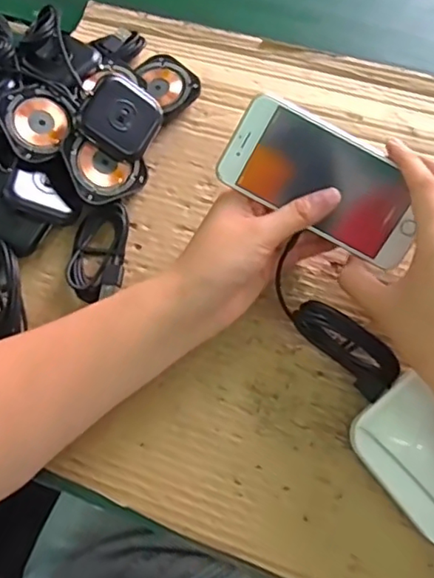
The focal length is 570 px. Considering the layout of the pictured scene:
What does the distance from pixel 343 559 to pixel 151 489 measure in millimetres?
125

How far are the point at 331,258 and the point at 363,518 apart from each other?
169 millimetres

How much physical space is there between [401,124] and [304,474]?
27.6 cm

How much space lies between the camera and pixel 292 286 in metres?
0.419

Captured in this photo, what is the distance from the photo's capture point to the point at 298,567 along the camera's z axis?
38.3cm

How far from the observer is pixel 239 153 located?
1.193ft

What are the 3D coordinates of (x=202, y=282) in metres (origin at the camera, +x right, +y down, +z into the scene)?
(-0.009, -0.006, 0.350)

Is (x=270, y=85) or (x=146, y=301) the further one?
(x=270, y=85)

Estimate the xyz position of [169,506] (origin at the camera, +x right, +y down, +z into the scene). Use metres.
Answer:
(-0.032, 0.135, 0.388)

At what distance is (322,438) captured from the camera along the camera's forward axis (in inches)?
15.66

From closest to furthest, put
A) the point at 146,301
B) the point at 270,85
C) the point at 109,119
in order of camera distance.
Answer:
the point at 146,301
the point at 109,119
the point at 270,85

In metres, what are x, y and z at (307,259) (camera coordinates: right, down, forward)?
(0.066, -0.025, 0.425)

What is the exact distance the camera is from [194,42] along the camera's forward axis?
0.486m

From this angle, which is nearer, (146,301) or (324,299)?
(146,301)

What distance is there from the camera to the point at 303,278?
424 millimetres

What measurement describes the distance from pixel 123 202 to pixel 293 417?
0.651 feet

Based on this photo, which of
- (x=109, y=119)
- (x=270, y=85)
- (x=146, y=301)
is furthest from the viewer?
(x=270, y=85)

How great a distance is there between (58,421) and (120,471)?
0.206 feet

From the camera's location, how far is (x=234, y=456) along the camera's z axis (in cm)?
39.3

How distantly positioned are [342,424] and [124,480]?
148 mm

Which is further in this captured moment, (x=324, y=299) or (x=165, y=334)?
(x=324, y=299)

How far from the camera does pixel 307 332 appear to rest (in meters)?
0.392

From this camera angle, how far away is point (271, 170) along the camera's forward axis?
370mm
